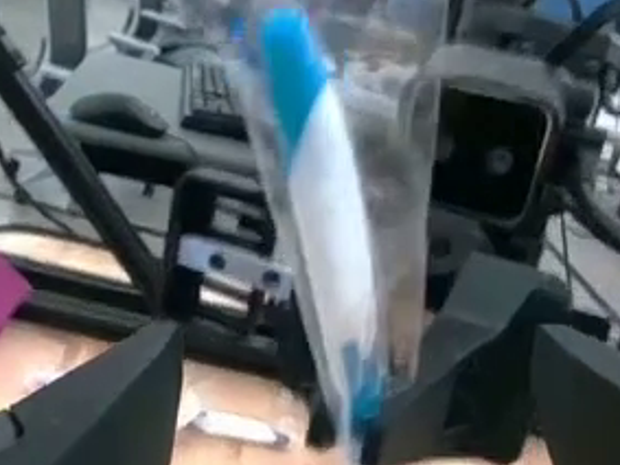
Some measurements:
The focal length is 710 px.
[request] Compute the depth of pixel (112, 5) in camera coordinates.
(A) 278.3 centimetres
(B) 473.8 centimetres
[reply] B
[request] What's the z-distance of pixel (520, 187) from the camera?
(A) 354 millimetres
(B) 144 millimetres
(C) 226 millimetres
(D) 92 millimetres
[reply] C
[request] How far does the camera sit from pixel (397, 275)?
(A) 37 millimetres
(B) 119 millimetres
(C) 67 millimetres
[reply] B
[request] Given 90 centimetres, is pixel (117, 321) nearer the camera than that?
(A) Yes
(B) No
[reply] A
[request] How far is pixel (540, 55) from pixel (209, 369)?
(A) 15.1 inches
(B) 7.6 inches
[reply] A
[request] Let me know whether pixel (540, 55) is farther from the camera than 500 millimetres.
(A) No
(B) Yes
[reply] A
